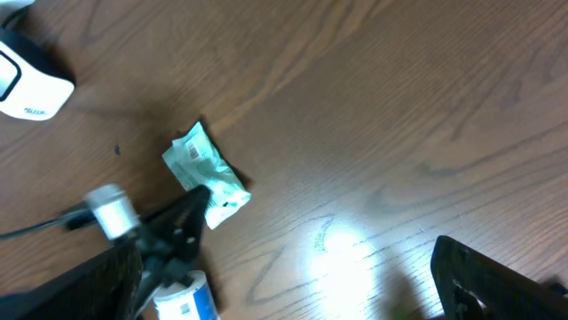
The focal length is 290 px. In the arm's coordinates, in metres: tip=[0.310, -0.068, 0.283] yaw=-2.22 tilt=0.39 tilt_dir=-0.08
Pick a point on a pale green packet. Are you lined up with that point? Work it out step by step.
Pale green packet: pixel (198, 165)
Going straight down, the gripper lands at: (331, 163)
Offset right in the image ≈ -0.180 m
Offset up in the image ≈ -0.006 m
Image right, in the arm's axes = (cos(yaw), sin(yaw)) = (cos(-2.22), sin(-2.22)) = (-0.605, -0.797)
Image up, in the arm's axes = (-sin(yaw), cos(yaw)) = (0.797, -0.605)
Move = offset right × image right + offset up × image up = -0.180 × (-0.605, -0.797) + (-0.006) × (0.797, -0.605) = (0.104, 0.147) m
New position = tip + move = (0.310, -0.068) + (0.104, 0.147) = (0.414, 0.079) m
Length of the move = √(0.104² + 0.147²) = 0.180 m
Lined up (within 0.02 m)? 0.180 ≥ 0.02, so no
